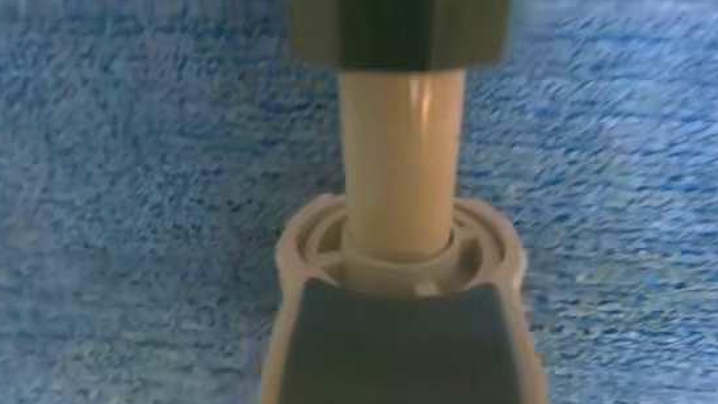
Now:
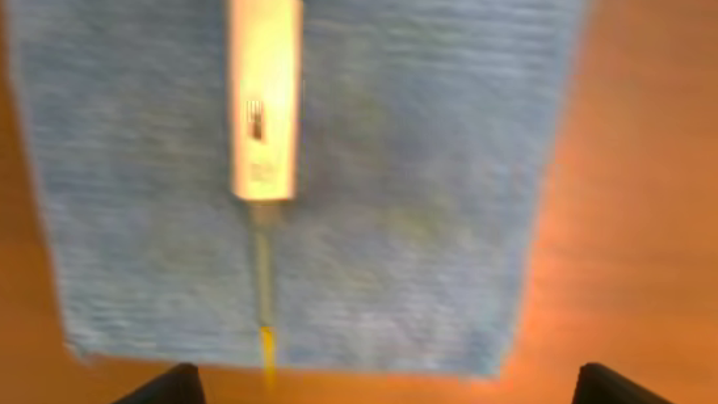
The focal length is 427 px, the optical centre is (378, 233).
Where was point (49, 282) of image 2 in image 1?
out of view
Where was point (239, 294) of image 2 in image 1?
out of view
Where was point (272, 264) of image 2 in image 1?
out of view
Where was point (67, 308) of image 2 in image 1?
out of view
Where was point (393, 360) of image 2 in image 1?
out of view
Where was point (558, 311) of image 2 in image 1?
out of view
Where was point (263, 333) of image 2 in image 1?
out of view
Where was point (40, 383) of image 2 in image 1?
out of view
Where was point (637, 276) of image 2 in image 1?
out of view
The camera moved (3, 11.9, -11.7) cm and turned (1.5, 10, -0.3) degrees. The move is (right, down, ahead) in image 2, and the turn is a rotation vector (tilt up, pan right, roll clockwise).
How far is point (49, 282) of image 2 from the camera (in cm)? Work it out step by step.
Match in image 1: out of view, so can't triangulate
Estimated depth ~ 26.7 cm
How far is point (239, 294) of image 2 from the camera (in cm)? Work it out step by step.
Match in image 1: out of view, so can't triangulate
Estimated depth ~ 27.7 cm
